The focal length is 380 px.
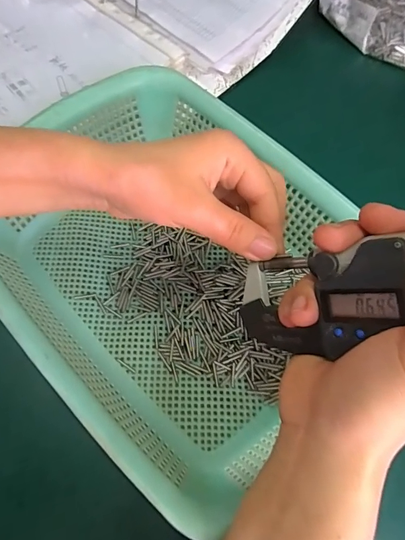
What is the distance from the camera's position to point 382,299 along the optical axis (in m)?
0.173

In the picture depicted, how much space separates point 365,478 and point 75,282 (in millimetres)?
244

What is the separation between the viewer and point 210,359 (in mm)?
301

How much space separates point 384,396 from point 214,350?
0.166m

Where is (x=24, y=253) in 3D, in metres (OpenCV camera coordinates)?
(-0.152, -0.016, 0.316)

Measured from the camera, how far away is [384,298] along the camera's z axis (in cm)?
17.3

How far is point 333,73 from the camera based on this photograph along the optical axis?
18.78 inches

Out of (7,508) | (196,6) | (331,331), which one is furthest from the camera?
(196,6)

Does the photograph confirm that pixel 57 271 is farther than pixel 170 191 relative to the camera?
Yes

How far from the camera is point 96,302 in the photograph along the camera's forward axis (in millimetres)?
312

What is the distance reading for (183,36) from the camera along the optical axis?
16.49 inches

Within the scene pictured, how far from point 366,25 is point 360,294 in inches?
15.75

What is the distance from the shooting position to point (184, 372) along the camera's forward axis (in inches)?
11.68

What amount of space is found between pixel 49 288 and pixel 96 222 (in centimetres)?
7.2

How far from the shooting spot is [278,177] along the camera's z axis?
9.51 inches

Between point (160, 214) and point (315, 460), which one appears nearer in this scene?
point (315, 460)

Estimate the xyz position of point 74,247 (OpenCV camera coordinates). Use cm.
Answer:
(-11.4, -2.2, 32.8)

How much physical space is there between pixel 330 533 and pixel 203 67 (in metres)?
0.412

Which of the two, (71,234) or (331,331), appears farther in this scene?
(71,234)

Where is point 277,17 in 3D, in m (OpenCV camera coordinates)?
(0.083, -0.289, 0.428)

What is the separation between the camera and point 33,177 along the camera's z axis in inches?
8.22

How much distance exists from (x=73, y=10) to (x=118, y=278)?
0.924ft

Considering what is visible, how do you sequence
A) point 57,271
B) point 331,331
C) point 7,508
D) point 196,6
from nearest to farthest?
1. point 331,331
2. point 7,508
3. point 57,271
4. point 196,6
